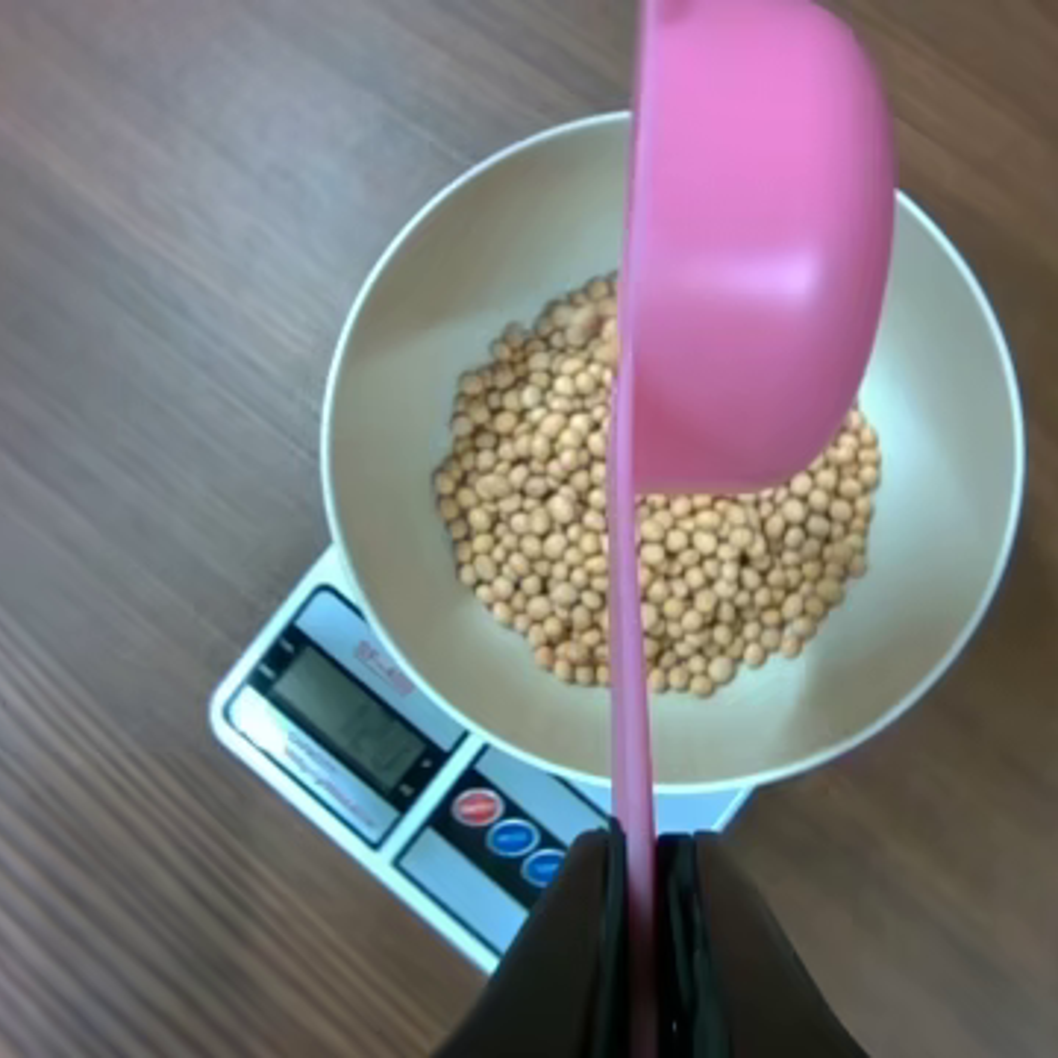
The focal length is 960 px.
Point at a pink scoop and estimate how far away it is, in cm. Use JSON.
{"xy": [759, 216], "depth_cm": 10.9}
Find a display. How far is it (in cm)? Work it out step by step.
Location: (327, 700)
Endpoints: (285, 667), (407, 769)
Apparent span = sqrt((407 - 285)^2 + (769 - 667)^2) = 159 px
Physical span: about 5.1 cm
Distance from the camera = focal length * physical span / apparent span = 960 * 5.1 / 159 = 30.8 cm
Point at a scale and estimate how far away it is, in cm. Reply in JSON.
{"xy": [459, 821], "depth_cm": 29.4}
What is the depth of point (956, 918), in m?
0.305
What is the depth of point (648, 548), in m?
0.270
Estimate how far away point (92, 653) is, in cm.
31.9
